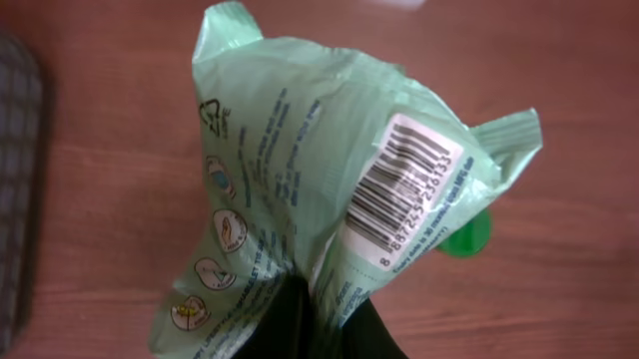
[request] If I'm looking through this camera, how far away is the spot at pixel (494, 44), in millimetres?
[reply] It's about 440 mm away.
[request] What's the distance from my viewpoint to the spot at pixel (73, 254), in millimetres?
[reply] Roughly 373 mm from the viewpoint.
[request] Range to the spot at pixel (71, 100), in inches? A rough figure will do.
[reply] About 15 in from the camera.
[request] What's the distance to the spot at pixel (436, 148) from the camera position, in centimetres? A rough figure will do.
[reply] Roughly 7 cm.
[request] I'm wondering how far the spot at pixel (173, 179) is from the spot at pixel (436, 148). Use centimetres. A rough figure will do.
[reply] About 38 cm.
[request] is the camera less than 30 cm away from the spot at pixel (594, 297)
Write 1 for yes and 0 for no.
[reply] 0
